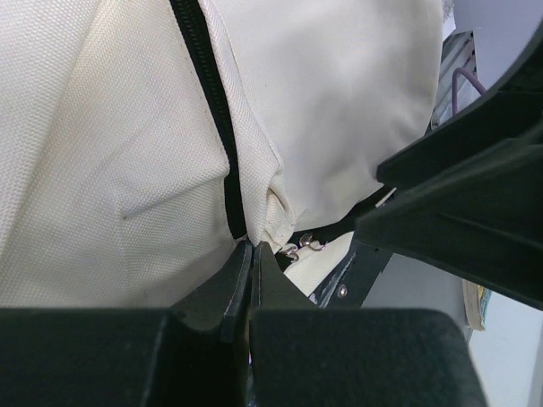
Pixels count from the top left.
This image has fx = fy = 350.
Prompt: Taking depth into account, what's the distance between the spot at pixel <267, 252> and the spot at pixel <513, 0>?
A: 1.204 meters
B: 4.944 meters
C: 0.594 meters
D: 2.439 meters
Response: C

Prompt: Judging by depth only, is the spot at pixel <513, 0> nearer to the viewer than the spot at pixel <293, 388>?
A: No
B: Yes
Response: A

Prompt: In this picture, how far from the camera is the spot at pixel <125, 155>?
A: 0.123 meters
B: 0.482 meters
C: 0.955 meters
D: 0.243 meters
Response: A

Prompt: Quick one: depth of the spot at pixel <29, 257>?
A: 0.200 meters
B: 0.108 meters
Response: B

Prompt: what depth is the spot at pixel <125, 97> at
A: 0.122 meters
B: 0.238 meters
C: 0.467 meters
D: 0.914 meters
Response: A

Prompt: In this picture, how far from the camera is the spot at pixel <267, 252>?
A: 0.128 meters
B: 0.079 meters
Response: A

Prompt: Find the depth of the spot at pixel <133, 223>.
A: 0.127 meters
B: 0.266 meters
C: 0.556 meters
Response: A

